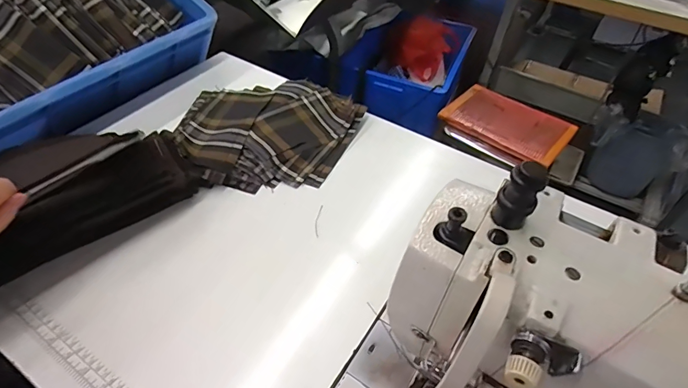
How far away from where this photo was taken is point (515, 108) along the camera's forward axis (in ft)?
3.870

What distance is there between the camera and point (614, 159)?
142.0 cm

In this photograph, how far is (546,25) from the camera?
92.09 inches

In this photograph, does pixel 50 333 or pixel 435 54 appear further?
pixel 435 54

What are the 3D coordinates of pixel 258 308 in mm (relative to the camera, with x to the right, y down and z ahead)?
(-104, 138, 494)

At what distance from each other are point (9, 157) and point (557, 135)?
3.821 feet

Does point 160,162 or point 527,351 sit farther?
point 160,162

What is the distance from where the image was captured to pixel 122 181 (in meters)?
0.460

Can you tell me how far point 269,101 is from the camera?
627mm

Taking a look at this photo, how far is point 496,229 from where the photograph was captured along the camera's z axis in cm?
22.5

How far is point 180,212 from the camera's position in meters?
0.505

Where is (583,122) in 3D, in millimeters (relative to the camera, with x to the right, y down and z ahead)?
(908, -270, 1550)

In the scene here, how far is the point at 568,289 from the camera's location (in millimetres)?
204

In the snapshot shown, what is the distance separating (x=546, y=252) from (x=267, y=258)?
34.7 cm

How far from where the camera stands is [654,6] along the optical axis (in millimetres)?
1158

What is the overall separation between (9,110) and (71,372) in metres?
0.336

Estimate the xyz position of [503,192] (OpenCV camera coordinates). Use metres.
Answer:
(0.087, -0.001, 0.221)

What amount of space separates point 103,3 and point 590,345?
766 millimetres

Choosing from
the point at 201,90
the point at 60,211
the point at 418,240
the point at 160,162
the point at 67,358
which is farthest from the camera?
the point at 201,90

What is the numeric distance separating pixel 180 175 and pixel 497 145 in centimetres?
86.4

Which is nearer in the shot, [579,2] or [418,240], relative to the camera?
[418,240]

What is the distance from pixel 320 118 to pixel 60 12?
0.412 meters

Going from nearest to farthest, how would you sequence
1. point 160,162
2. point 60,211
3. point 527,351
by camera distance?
point 527,351
point 60,211
point 160,162
